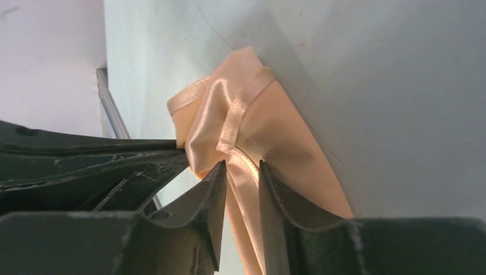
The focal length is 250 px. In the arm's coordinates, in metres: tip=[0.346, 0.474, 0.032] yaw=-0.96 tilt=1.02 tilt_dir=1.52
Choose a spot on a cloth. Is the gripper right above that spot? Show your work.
Cloth: pixel (240, 124)
Where the gripper would land: (242, 165)
Gap right in the picture ≈ 0.005 m
Gap up in the picture ≈ 0.027 m
Picture right, in the arm's axes = (cos(yaw), sin(yaw)) = (cos(-0.96), sin(-0.96)) = (0.574, -0.819)
Picture up, in the arm's axes = (-sin(yaw), cos(yaw)) = (0.819, 0.574)
Move = gap right × picture right + gap up × picture up = 0.005 × (0.574, -0.819) + 0.027 × (0.819, 0.574) = (0.025, 0.011) m
New position = tip + move = (0.346, 0.474) + (0.025, 0.011) = (0.371, 0.485) m
Distance to move = √(0.025² + 0.011²) = 0.027 m
Lined up (within 0.02 m)? 0.027 ≥ 0.02, so no
